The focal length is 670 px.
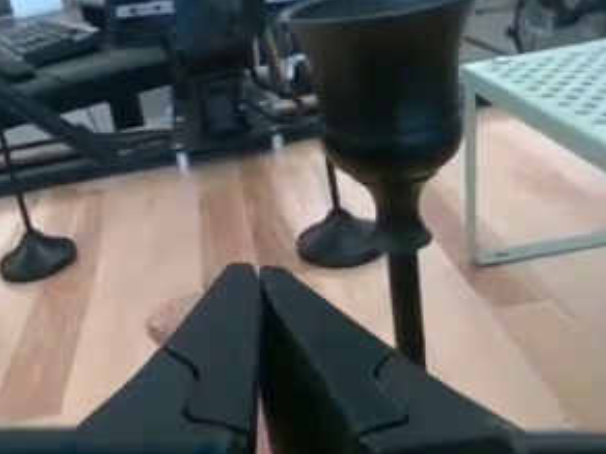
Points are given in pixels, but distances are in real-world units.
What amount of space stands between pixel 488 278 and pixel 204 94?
387mm

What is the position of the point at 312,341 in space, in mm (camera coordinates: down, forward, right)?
(13, 79, 1)

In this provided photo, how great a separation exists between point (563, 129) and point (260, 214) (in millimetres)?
309

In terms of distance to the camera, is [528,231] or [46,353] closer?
[46,353]

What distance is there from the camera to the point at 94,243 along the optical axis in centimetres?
57.6

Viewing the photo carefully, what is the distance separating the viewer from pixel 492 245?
49.2 centimetres

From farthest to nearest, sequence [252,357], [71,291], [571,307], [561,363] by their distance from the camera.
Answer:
[71,291] → [571,307] → [561,363] → [252,357]

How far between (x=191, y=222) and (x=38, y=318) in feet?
0.53

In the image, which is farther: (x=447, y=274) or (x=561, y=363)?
(x=447, y=274)

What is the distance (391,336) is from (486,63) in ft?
0.57

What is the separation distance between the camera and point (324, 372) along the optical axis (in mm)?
72

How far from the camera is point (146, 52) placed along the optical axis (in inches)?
40.67

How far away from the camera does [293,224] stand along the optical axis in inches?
22.15

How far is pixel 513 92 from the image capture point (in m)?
0.37

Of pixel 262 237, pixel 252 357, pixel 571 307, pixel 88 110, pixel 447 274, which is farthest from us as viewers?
pixel 88 110

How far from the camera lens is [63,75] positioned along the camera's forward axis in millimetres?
962

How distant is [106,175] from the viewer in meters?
0.72

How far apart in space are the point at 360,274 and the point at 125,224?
237mm

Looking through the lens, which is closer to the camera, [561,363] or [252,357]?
[252,357]

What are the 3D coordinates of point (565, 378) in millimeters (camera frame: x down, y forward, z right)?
(74, 366, 128)

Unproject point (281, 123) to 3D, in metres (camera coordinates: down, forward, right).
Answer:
(-0.116, 0.750, -0.026)

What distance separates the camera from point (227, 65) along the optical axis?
71.7 cm

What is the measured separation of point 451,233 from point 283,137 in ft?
0.90
